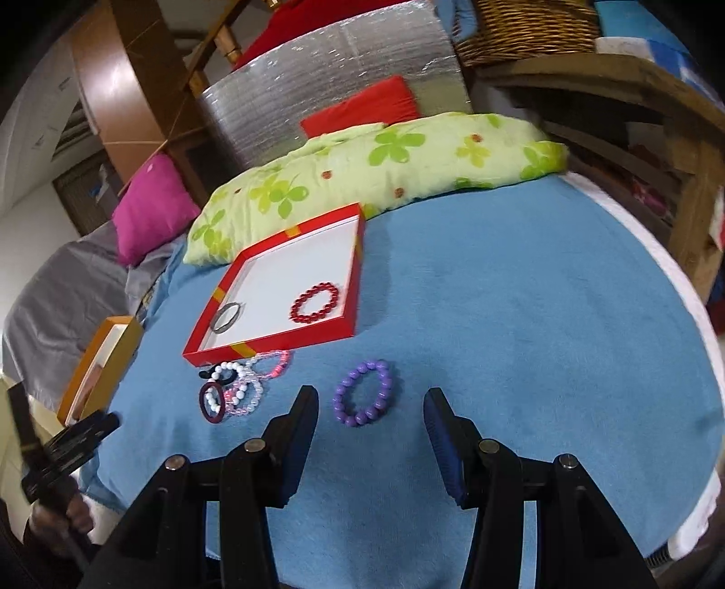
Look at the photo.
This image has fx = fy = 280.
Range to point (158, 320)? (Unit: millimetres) 560 mm
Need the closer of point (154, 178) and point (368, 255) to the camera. point (368, 255)
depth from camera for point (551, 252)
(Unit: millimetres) 266 mm
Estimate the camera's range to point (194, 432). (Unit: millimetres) 271 mm
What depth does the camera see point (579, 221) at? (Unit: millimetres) 285 mm
